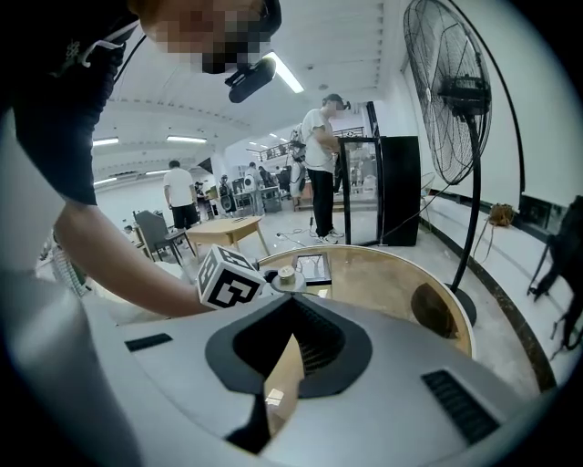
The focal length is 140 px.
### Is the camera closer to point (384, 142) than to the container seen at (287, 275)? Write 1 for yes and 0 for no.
0

